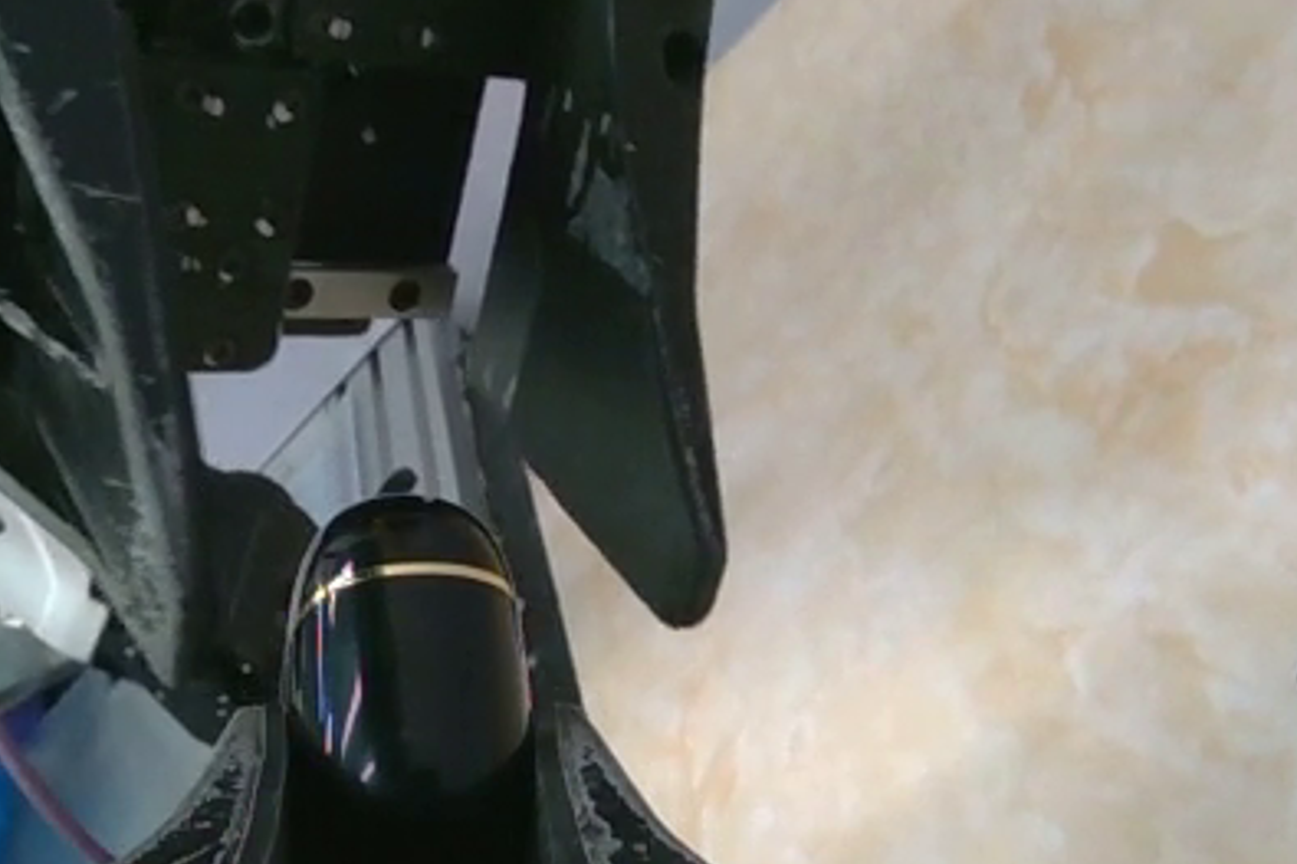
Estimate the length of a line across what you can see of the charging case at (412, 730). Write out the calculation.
Real span ≈ 2.2 cm
Edge pixels: (289, 738), (528, 724)
Span in the image = √((528 - 289)² + (738 - 724)²) = 239 px
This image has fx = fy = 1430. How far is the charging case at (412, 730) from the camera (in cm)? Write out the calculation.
Depth = focal length · real span / span in the image = 1430 · 2.2 / 239 = 13.2 cm
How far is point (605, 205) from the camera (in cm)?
19.9
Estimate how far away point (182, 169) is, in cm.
20.2
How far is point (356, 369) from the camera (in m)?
0.86
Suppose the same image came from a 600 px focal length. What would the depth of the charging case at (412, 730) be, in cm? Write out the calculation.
Depth = focal length · real span / span in the image = 600 · 2.2 / 239 = 5.5 cm
